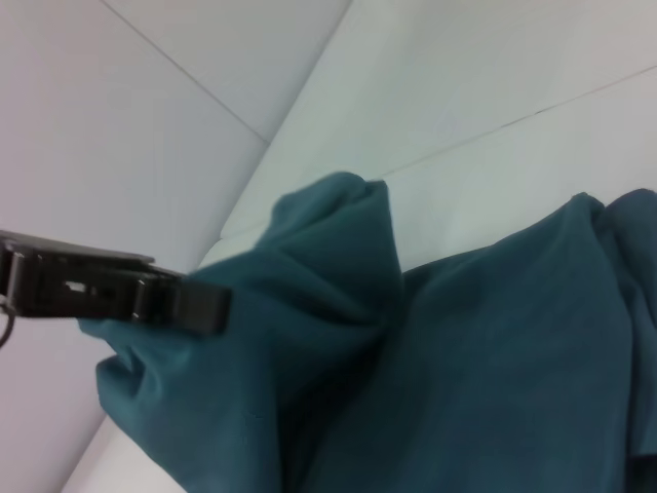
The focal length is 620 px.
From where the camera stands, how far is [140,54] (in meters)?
0.973

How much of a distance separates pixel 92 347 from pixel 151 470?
0.949 feet

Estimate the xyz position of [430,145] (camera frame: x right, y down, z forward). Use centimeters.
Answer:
(9.1, -9.8, 58.9)

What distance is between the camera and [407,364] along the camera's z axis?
1.290ft

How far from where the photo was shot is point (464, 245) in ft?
1.462

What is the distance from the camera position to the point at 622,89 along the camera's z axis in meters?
0.418

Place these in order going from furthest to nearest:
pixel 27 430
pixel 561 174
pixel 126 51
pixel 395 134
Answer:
pixel 126 51, pixel 27 430, pixel 395 134, pixel 561 174

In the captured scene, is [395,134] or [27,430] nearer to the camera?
[395,134]

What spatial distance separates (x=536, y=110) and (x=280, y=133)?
63.0cm

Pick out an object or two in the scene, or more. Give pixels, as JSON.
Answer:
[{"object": "shirt", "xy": [339, 267]}]

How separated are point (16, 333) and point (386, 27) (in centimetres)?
67.7

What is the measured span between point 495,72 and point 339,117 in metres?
0.319

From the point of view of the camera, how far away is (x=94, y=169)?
90.6 cm

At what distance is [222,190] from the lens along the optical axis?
39.83 inches

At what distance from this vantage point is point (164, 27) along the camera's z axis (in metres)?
1.002

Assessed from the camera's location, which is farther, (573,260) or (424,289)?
(424,289)

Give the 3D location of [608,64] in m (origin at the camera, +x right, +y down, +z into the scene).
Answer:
(0.196, -0.132, 0.449)

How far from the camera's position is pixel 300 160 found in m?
0.880
